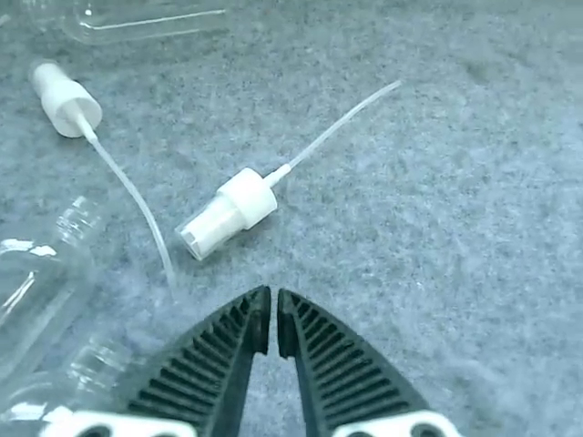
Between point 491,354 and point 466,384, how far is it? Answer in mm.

16

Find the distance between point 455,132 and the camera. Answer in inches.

8.6

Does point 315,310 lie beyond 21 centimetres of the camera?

No.

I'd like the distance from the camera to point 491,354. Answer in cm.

16.1

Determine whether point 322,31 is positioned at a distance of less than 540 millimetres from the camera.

Yes.

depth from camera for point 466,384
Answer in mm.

155

